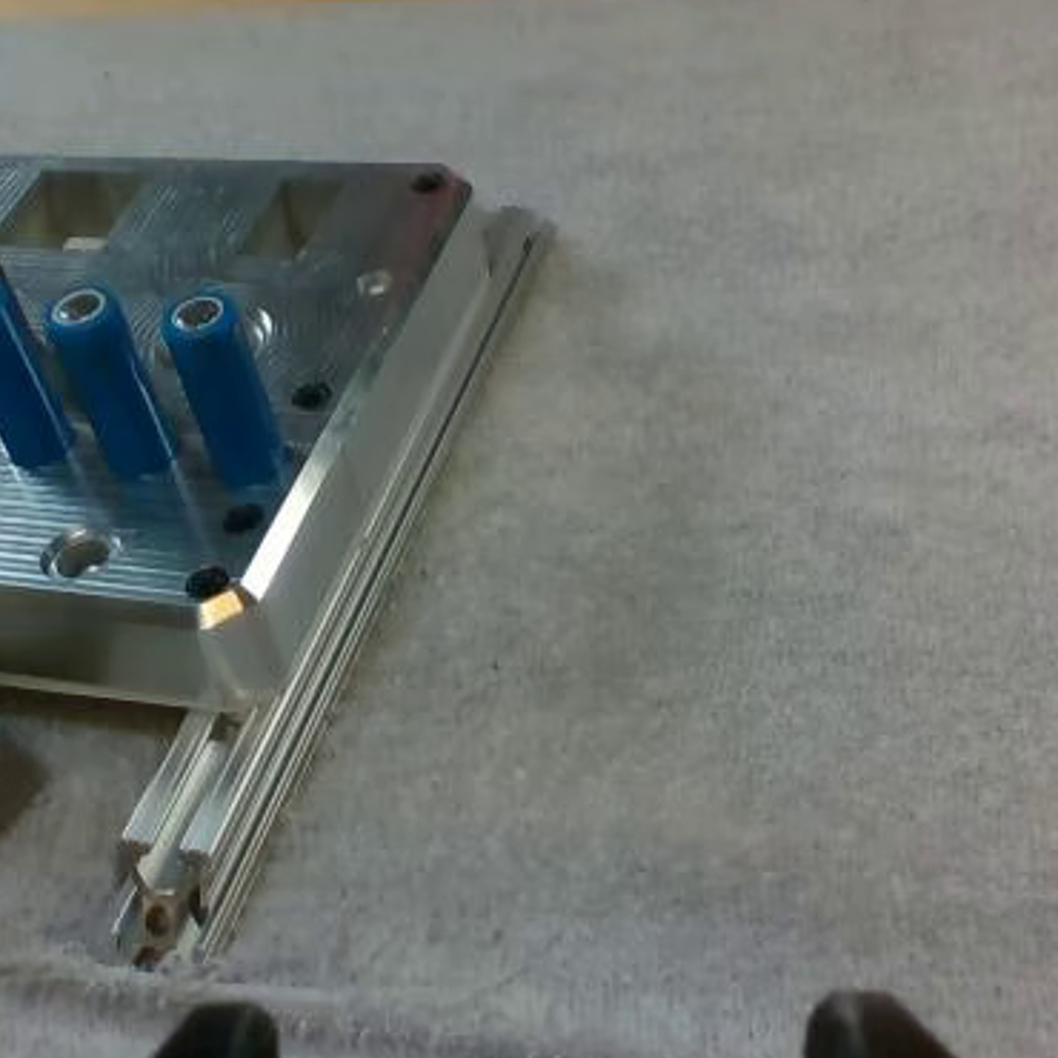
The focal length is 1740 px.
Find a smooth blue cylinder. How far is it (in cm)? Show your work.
Position in the image: (90, 327)
Endpoints: (72, 290), (145, 473)
Span in pixels = √((145 − 72)² + (473 − 290)²) = 197 px
Real span ≈ 4.9 cm
Depth = focal length × real span ÷ span in pixels = 1740 × 4.9 ÷ 197 = 43.3 cm
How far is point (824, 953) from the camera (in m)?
0.373
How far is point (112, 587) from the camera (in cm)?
41.0
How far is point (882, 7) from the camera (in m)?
0.636
